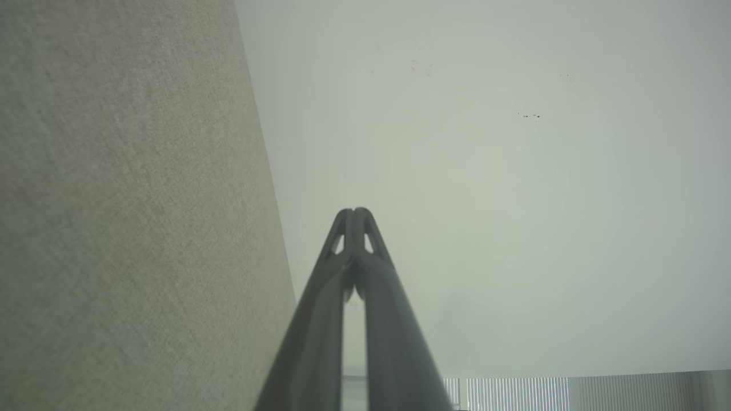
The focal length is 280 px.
What's the depth of the surface at (504,59) in this frame? 52.3 cm
Depth of the surface at (361,193) from the viewer? 69.0 cm
Looking at this photo, what's the depth of the surface at (502,130)? 60.2 cm
camera to the surface at (69,284) distance pls 12.9 cm
What's the straight distance from the surface at (487,67) over to the surface at (361,193)? 37.9 cm
